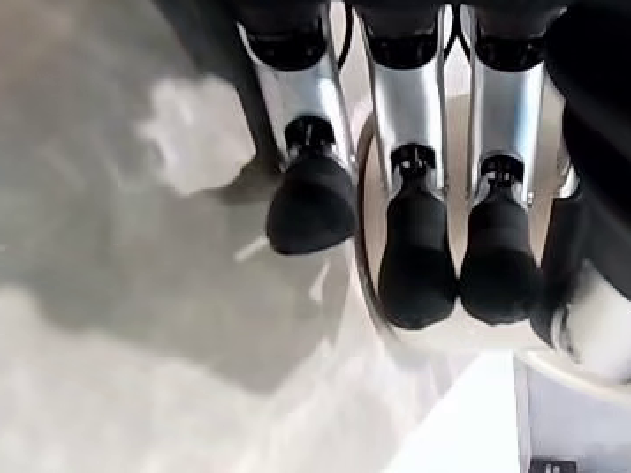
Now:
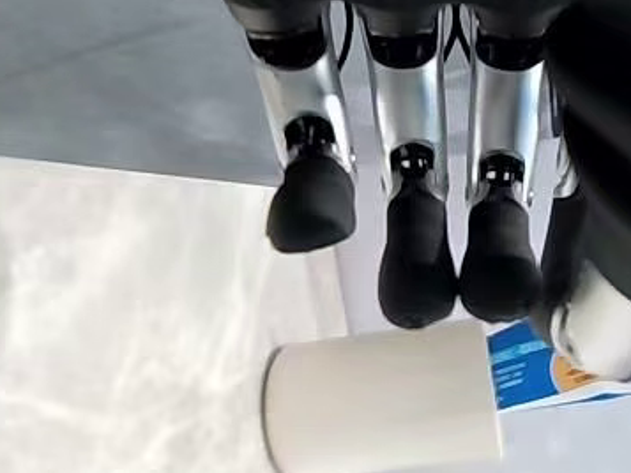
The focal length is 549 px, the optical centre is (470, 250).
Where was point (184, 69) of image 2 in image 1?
hidden
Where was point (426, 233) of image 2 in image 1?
on the gripper
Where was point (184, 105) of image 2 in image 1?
hidden
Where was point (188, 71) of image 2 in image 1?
hidden
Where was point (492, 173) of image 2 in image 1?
on the gripper
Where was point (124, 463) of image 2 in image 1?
hidden
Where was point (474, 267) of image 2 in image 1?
on the gripper
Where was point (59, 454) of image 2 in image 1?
hidden
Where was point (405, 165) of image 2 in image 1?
on the gripper
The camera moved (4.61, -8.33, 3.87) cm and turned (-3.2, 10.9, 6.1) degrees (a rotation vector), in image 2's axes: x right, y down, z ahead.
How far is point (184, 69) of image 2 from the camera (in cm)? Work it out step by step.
Same point in image 1: hidden, so can't triangulate
Depth by eye ≈ 45.2 cm
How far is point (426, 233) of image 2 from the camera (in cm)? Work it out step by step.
Same point in image 1: it moves with the camera, so can't triangulate
Depth by eye ≈ 14.0 cm
